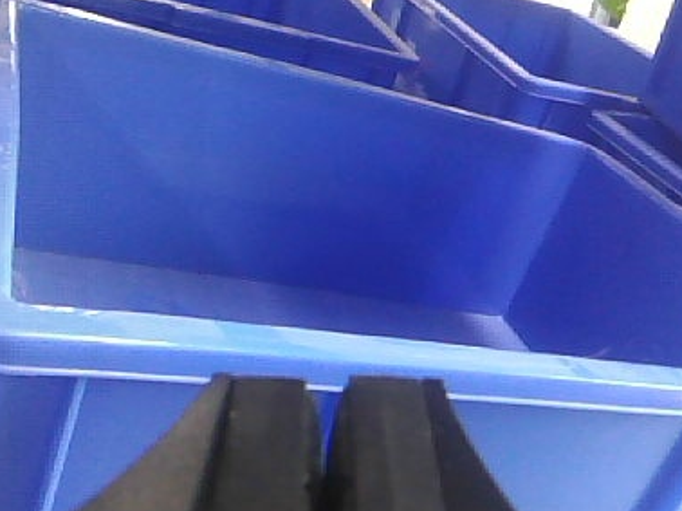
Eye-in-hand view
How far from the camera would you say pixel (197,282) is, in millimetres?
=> about 649mm
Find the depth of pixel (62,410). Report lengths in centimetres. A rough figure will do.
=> about 29cm
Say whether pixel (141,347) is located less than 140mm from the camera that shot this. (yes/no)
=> no
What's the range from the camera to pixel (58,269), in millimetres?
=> about 593mm
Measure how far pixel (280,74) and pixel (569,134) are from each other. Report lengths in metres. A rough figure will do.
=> about 0.33m
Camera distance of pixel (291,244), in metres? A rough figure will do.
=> about 0.68m
